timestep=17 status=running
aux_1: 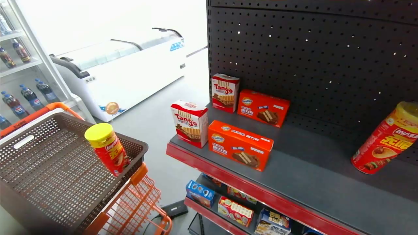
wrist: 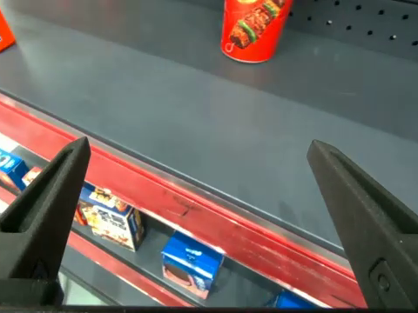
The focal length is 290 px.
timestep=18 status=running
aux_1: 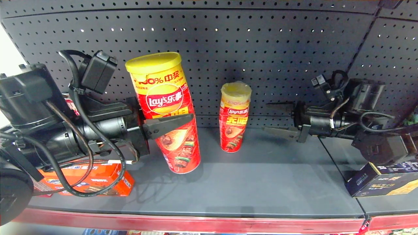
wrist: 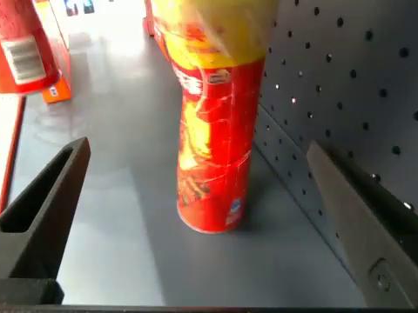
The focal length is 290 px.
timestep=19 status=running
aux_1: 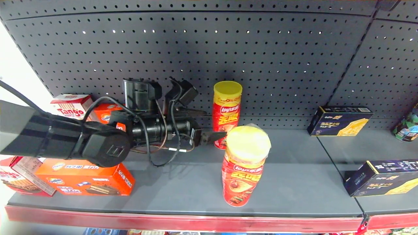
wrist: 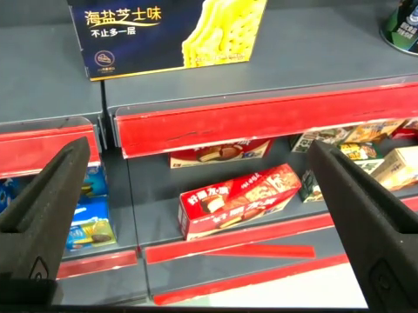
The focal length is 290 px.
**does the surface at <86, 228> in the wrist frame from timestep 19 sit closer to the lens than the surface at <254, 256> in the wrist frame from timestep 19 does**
yes

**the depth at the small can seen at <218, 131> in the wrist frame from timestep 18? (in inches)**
7.3 inches

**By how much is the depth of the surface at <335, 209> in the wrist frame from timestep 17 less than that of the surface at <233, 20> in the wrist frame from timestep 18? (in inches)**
1.2 inches

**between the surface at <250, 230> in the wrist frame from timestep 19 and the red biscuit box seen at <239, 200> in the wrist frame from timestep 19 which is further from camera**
the surface at <250, 230> in the wrist frame from timestep 19

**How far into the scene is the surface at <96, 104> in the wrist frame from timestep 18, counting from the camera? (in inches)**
17.0 inches

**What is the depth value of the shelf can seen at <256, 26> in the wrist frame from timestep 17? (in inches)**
13.1 inches

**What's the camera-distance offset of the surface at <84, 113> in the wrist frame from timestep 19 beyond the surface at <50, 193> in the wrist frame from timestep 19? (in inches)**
6.0 inches

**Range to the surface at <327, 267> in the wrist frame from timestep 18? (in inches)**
10.5 inches

